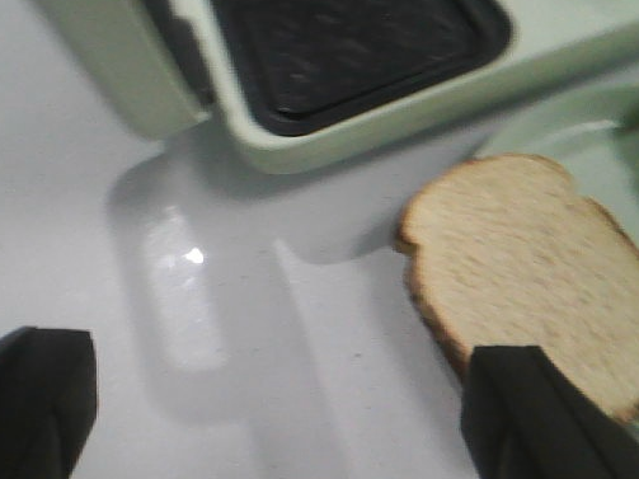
Question: Could you tell me how far apart the surface at (422, 358) and the surface at (109, 446) really are? (Unit: cm) Digits only.
Answer: 15.5

Question: What's the range from the camera to the surface at (510, 15)? (Unit: cm) Digits only.
Answer: 31.9

Question: How far is the surface at (109, 446) from me, looking through this camera? (Unit: cm) Digits only.
Answer: 29.4

Question: Out of the surface at (183, 400) and the surface at (590, 83), which one is the farther away?
Answer: surface at (590, 83)

Question: How far are the surface at (590, 83) and the surface at (183, 400) from each other? (Unit: cm) Digits only.
Answer: 28.3

Question: Not the pixel distance, the real one: how far is the surface at (29, 244) from the surface at (596, 62)? (Unit: cm) Digits only.
Answer: 32.7

